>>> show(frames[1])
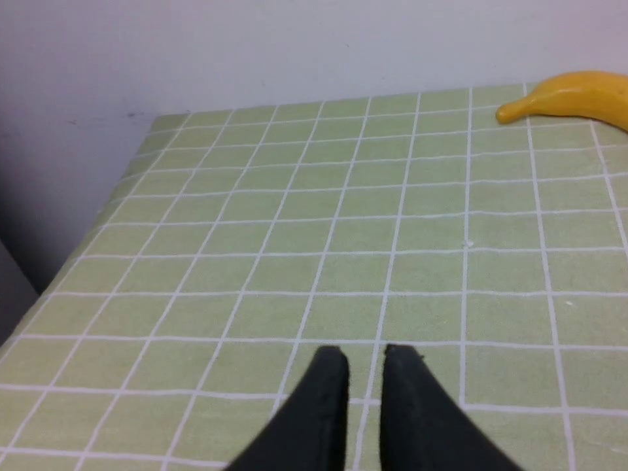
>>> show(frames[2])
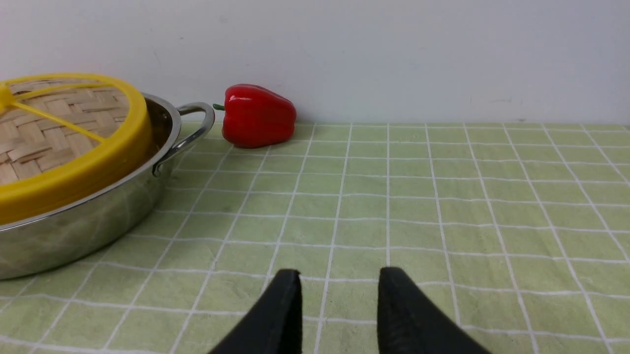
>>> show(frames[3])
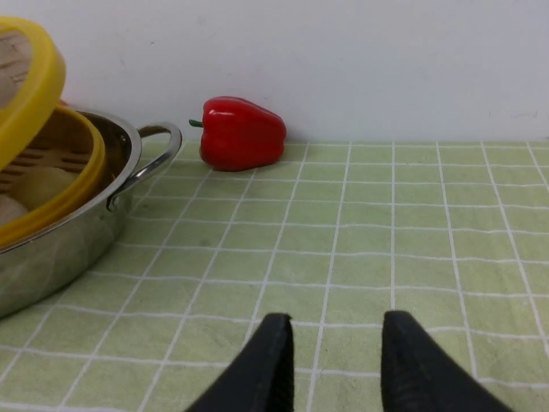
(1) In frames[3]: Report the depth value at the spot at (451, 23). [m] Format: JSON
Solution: {"value_m": 0.488}
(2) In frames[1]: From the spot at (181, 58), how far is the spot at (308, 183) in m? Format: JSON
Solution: {"value_m": 0.197}
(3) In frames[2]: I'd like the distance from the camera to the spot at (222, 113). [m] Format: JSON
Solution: {"value_m": 0.609}
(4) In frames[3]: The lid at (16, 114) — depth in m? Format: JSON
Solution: {"value_m": 0.315}
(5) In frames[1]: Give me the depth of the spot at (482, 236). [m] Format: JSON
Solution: {"value_m": 0.371}
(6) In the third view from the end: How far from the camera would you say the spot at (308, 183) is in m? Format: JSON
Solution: {"value_m": 0.454}
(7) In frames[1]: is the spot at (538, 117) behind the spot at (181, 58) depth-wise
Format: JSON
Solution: {"value": false}
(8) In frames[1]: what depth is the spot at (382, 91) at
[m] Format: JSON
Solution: {"value_m": 0.545}
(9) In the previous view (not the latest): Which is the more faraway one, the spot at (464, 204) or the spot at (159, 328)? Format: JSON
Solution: {"value": "spot at (464, 204)"}
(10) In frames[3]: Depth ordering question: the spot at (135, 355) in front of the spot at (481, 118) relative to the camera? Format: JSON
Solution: {"value": true}
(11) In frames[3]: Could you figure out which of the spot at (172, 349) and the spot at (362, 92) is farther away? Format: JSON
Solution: {"value": "spot at (362, 92)"}
